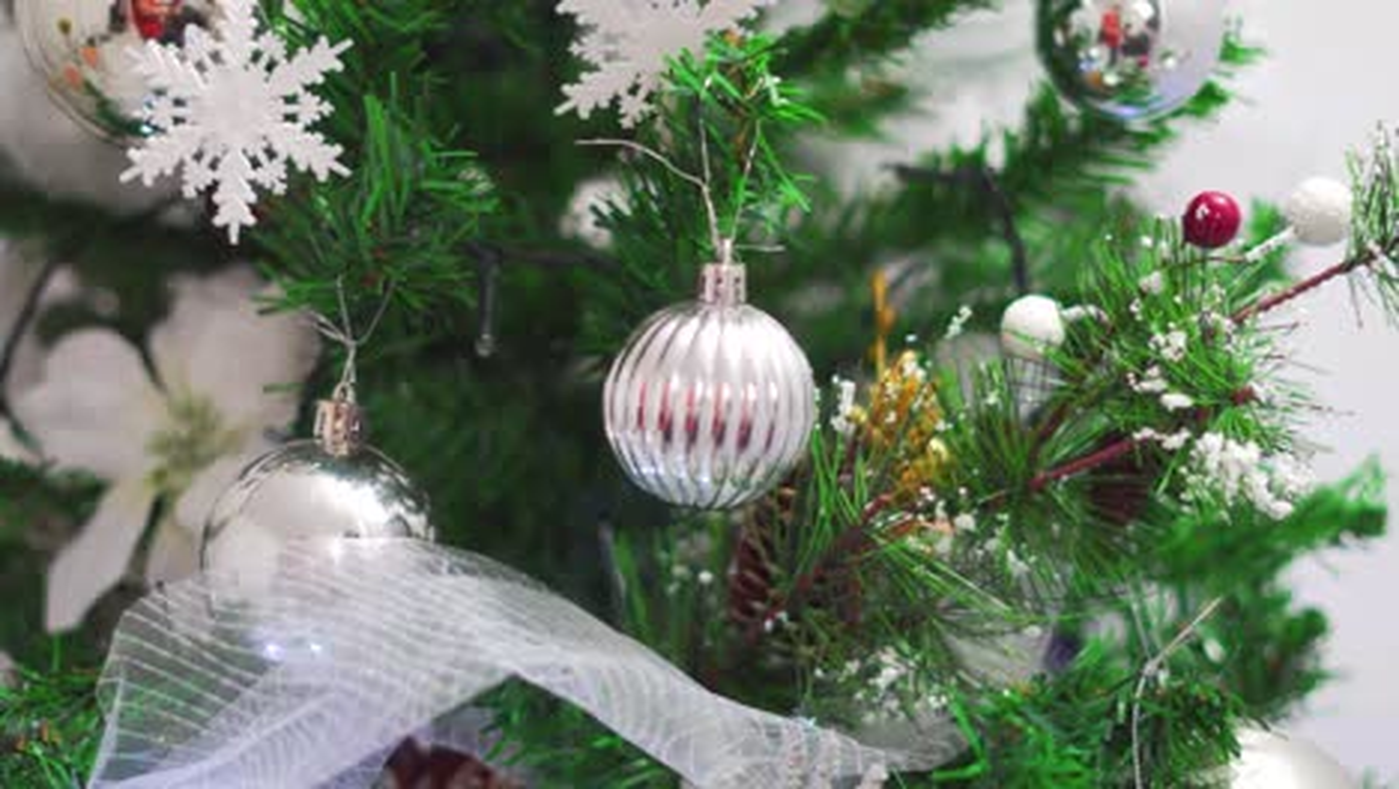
Query: Would the striped silver bauble at (709, 398) go between two walls 0.096 m apart?
Result: Yes.
Query: How far away does the white poinsettia flower at (162, 428) sit from the point where this was shot? A rough figure will do. Tell me briefly.
Result: Roughly 0.81 m.
Query: Find the distance between the striped silver bauble at (709, 398) and the white poinsettia flower at (162, 428). A rough figure will do. Tell me briefly.
Result: Roughly 0.27 m.
